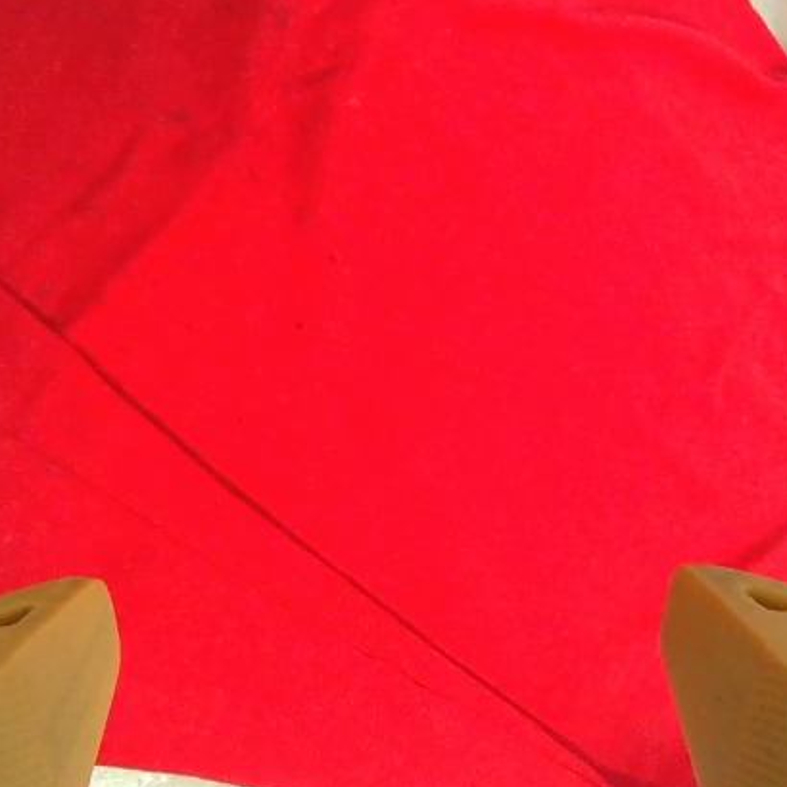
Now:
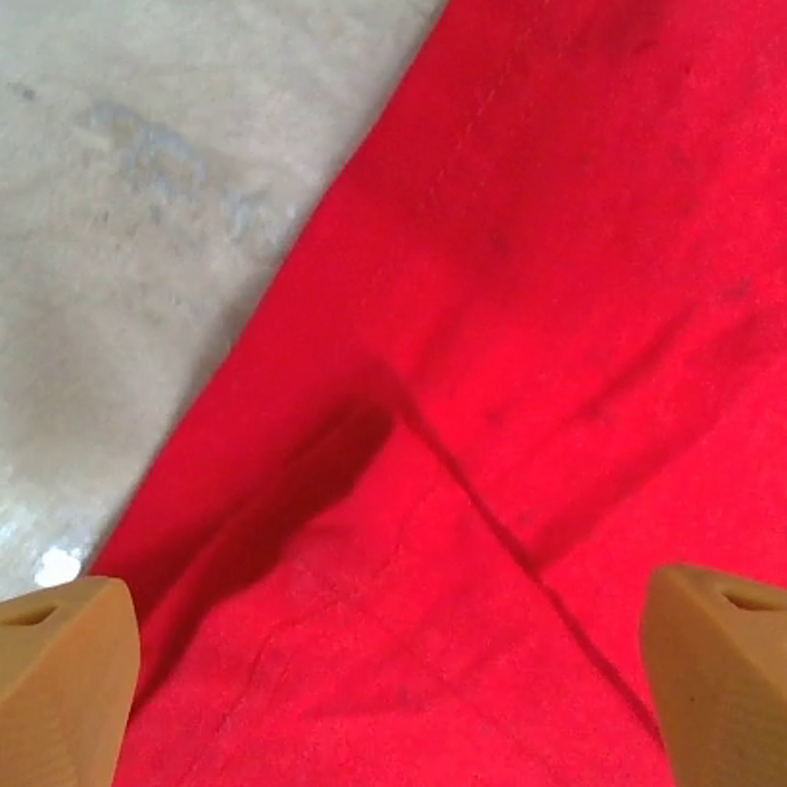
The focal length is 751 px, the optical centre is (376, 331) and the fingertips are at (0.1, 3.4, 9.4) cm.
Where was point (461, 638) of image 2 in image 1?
[4, 384]
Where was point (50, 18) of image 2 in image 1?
out of view
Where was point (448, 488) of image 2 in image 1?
out of view
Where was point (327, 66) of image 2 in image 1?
out of view
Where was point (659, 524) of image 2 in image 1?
[155, 289]
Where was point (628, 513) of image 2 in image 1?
[128, 281]
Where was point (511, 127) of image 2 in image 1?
out of view
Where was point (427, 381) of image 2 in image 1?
out of view
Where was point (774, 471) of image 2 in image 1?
[241, 248]
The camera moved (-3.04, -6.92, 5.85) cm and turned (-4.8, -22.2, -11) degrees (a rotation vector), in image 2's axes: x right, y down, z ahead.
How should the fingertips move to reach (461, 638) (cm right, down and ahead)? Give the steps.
Same point in image 1: (4, 384)
Lens distortion: small
Corrected for the turn = (4, 384) rotated by (4.8, 22.2, 11) degrees = (323, 280)
Parallax in y = 280 - 638 = -358 px
Pixels from centre = 280 - 331 = -51 px
Depth = (focal length × move down - pixels from centre × move ahead) / parallax = (751 × (-6.92) - (-51) × 5.85) / (-358) = (-5196.92 - (-298.35)) / (-358) = -4898.57 / (-358) = 13.7 cm
Right of the camera = (x - centre x) × depth / focal length = (461 - 376) × 13.7 / 751 = 1.6 cm
Down from the camera = (y - centre y) × depth / focal length = (638 - 331) × 13.7 / 751 = 5.6 cm
Offset = (right, down, depth) - fingertips = (1.6, 5.6, 13.7) - (0.1, 3.4, 9.4) = (1.5, 2.2, 4.3) cm
Is that point where the fingertips would close? no
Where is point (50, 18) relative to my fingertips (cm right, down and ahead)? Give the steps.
Same point in image 1: out of view, so can't triangulate
Estimated depth ≈ 9.9 cm
Right of the camera = (x - centre x) × depth / focal length = (50 - 376) × 9.9 / 751 = -4.3 cm
Down from the camera = (y - centre y) × depth / focal length = (18 - 331) × 9.9 / 751 = -4.1 cm
Offset = (right, down, depth) - fingertips = (-4.3, -4.1, 9.9) - (0.1, 3.4, 9.4) = (-4.4, -7.5, 0.5) cm
Is that point where the fingertips would close? no
